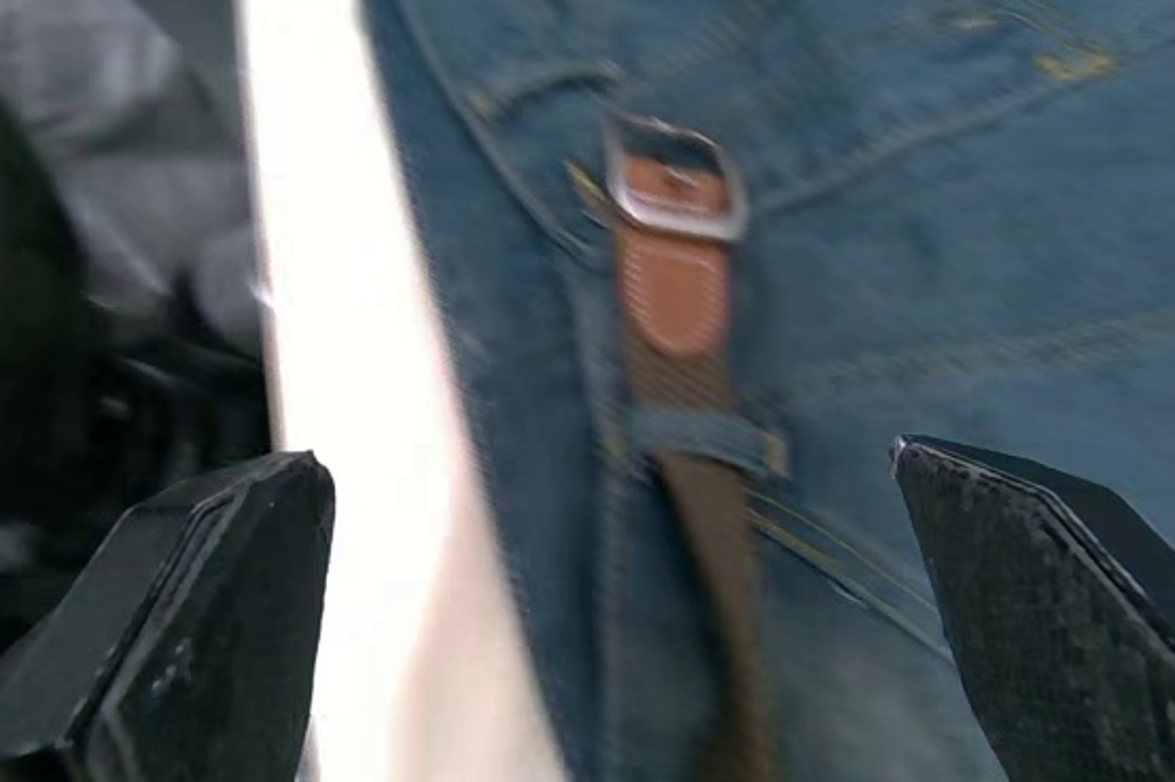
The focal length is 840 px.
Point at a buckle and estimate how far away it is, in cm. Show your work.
Location: (717, 227)
Edges: (607, 165), (744, 190)
Apparent size = √((744 − 607)² + (190 − 165)²) = 139 px
Actual size ≈ 3.1 cm
Distance from the camera = focal length × actual size / apparent size = 840 × 3.1 / 139 = 18.7 cm
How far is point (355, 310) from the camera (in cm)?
23.5
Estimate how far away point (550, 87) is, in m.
0.219
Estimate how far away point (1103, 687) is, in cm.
6.5
